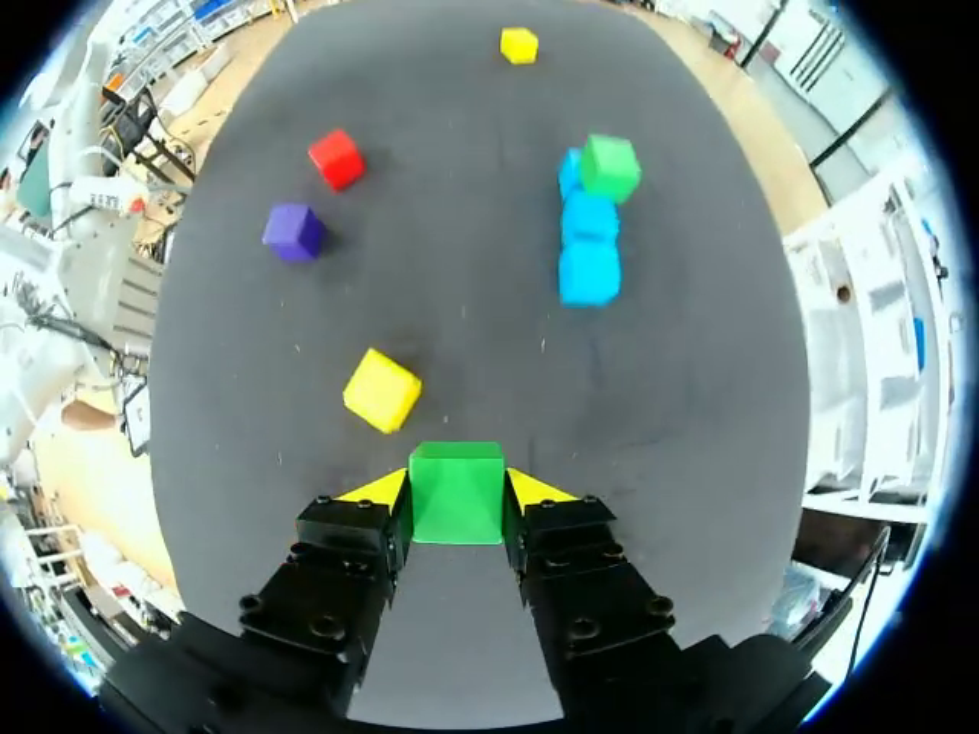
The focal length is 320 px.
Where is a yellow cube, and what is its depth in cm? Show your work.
Position in the image: (383, 390)
Opposite edges: (364, 419), (398, 366)
Size in the image = sqrt((398 - 364)^2 + (419 - 366)^2) = 63 px
Actual size ≈ 3.4 cm
Distance = focal length * actual size / size in the image = 320 * 3.4 / 63 = 17.3 cm
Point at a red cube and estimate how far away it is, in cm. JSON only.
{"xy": [334, 156], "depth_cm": 18.7}
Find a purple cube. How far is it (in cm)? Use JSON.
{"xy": [294, 230], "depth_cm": 17.7}
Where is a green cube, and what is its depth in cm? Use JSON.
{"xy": [609, 164], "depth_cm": 15.4}
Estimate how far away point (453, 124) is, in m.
0.224
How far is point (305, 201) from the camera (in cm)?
21.4
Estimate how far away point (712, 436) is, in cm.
19.1
